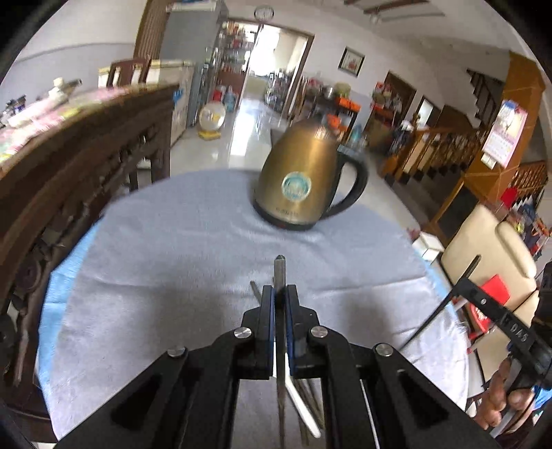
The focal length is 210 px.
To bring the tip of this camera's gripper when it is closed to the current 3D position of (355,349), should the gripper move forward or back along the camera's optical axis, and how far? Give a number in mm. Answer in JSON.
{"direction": "back", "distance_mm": 61}

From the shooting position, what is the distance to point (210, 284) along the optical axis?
29.9 centimetres

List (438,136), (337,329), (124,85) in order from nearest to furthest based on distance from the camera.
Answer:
1. (337,329)
2. (124,85)
3. (438,136)

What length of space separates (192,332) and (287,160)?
0.318 m

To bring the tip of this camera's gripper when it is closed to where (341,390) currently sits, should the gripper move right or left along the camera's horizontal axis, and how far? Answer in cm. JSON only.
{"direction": "right", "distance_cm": 1.9}

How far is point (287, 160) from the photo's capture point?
366mm

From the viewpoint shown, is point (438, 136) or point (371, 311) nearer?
point (371, 311)

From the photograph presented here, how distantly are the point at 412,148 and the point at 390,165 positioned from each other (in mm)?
493

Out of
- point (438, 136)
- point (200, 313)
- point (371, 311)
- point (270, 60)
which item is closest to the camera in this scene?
point (200, 313)

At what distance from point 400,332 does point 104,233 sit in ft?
1.886

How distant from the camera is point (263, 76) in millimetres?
3629

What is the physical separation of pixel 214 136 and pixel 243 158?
60.4 centimetres

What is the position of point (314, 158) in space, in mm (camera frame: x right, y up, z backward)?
(69, 142, -357)

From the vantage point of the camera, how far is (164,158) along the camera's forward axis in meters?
0.688

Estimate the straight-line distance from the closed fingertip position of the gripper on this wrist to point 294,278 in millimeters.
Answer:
224

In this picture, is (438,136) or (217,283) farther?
(438,136)

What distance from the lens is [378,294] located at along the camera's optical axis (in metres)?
0.372

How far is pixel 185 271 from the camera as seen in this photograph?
0.301m

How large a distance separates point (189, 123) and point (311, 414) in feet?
9.757

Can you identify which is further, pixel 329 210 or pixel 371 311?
pixel 329 210

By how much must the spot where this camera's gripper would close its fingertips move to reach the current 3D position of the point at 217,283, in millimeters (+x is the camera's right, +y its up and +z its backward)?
(-86, -34, -173)

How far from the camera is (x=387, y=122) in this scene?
3.974m

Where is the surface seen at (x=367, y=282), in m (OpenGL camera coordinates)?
(0.184, -0.089, -0.390)

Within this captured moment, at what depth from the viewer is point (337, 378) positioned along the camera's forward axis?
51mm

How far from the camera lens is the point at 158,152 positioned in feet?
2.080

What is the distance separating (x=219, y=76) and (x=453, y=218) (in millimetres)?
4465

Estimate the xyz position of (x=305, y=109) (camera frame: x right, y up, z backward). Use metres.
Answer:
(0.585, 2.531, -3.613)
